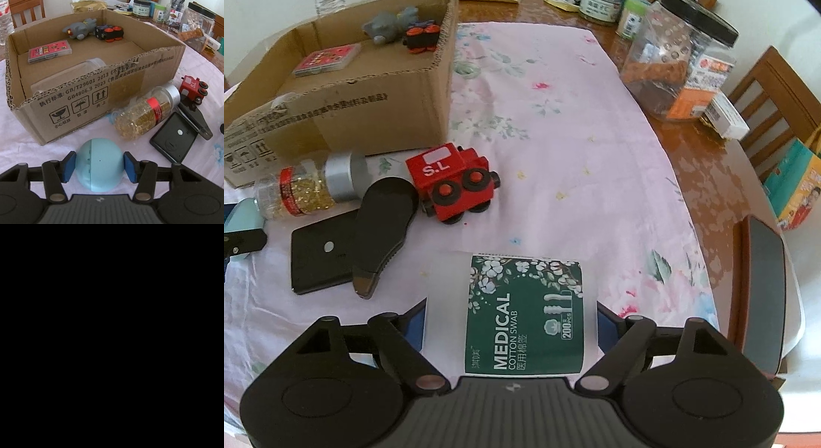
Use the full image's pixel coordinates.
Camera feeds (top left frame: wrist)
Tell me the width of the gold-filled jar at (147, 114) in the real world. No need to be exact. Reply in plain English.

The breadth of the gold-filled jar at (147, 114) is about 4 cm.

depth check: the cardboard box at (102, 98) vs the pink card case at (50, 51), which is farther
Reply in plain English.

Of the pair the cardboard box at (102, 98) and the pink card case at (50, 51), the one farther out is the pink card case.

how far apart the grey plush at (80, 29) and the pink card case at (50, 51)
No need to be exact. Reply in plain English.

The grey plush at (80, 29) and the pink card case at (50, 51) are 8 cm apart.

